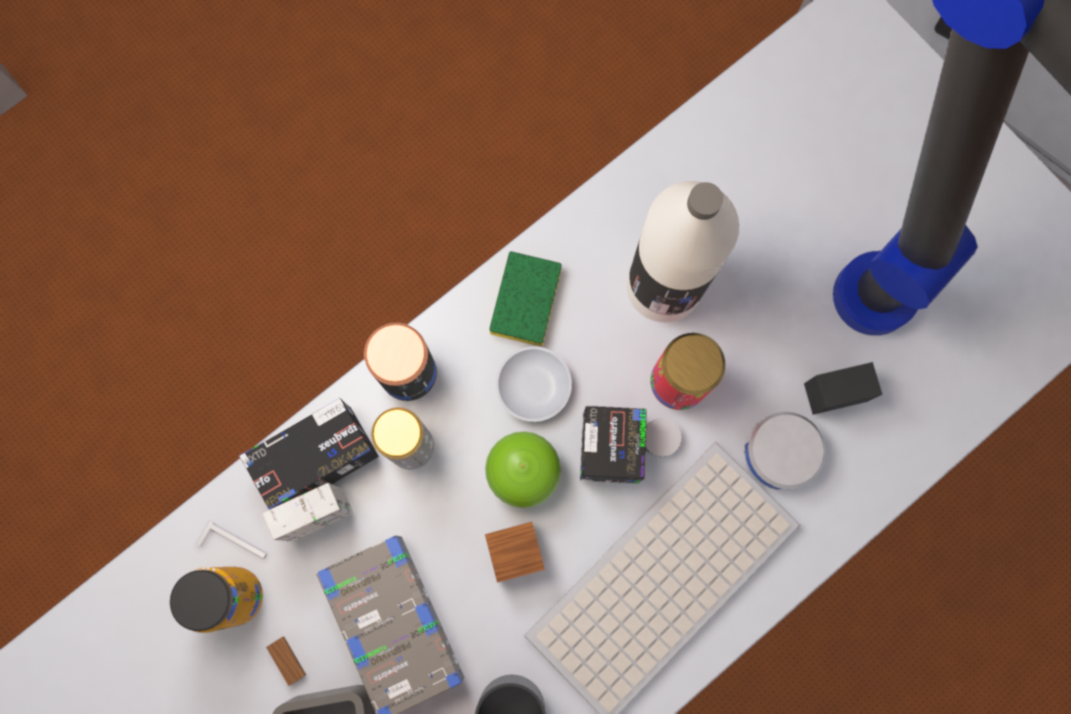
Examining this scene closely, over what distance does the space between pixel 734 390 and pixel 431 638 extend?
1.425ft

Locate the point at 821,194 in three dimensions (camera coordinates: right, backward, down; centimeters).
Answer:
(33.6, -129.8, -19.2)

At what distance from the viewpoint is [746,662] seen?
2069 mm

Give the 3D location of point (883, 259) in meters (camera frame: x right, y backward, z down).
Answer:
(0.343, -1.089, -0.096)

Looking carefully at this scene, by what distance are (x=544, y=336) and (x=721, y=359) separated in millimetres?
212

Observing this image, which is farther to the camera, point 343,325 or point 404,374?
point 343,325

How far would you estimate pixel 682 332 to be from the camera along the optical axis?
1266mm

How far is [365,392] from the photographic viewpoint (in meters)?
1.25

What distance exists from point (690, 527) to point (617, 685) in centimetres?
18.6

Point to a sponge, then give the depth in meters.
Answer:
(525, 298), 1.248 meters

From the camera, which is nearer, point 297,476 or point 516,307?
point 297,476

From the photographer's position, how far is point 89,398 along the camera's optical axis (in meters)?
2.15

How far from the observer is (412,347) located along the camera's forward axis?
1137 millimetres

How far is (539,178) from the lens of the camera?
2242 millimetres

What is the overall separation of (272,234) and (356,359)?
0.31 meters

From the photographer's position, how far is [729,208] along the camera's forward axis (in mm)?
1027

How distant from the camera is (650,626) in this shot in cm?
118.9

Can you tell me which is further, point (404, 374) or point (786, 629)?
point (786, 629)
